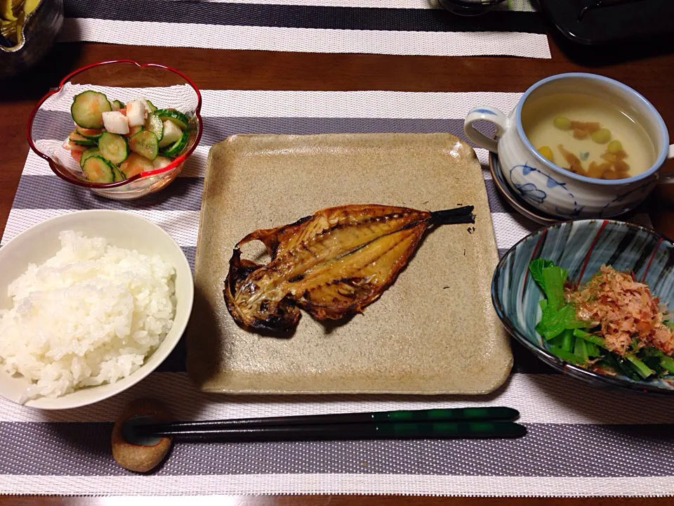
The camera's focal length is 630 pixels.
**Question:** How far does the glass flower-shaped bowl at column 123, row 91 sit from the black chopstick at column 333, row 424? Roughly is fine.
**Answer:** 29 cm

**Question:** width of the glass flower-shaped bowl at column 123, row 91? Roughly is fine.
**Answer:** 13 cm

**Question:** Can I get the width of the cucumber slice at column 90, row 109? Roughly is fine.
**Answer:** 3 cm

